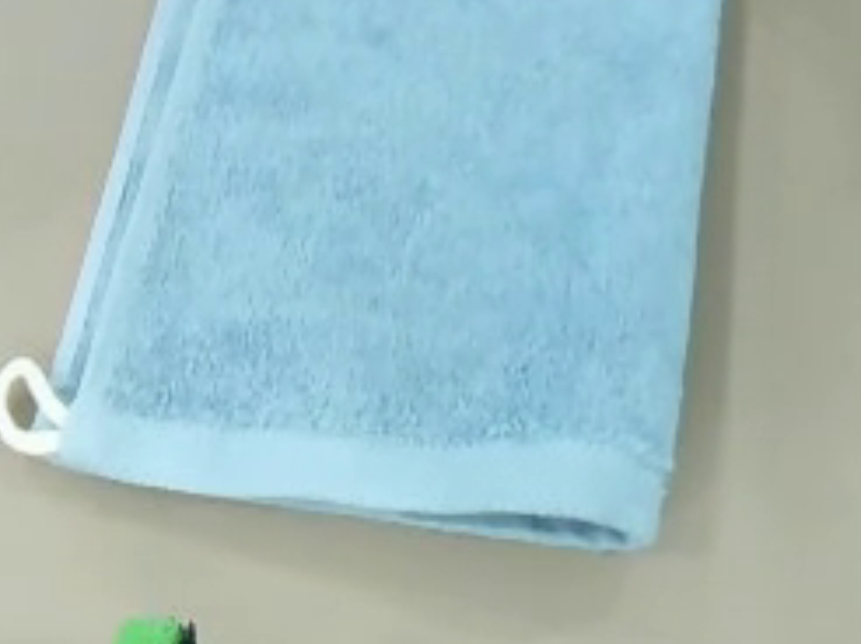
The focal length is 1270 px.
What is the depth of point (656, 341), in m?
0.34
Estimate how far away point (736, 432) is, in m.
0.33
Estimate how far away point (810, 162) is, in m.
0.36
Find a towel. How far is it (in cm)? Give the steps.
Position in the image: (439, 99)
Edge pixels: (159, 5), (717, 86)
Span in pixels = sqrt((717 - 159)^2 + (86 - 5)^2) = 564 px
Real span ≈ 17.7 cm
Distance = focal length * real span / span in pixels = 1270 * 17.7 / 564 = 39.9 cm
